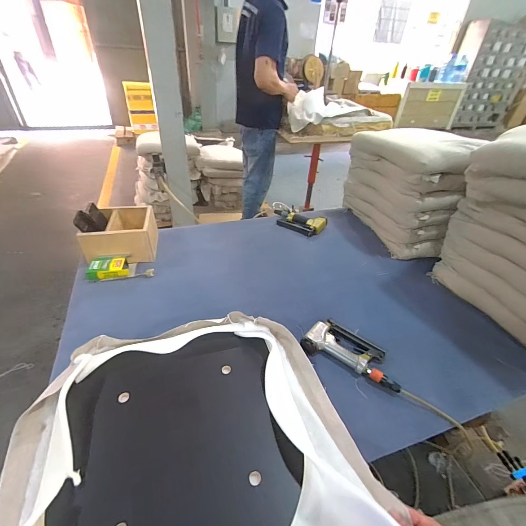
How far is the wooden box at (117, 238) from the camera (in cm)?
106.8
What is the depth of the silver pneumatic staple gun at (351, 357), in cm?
77.2
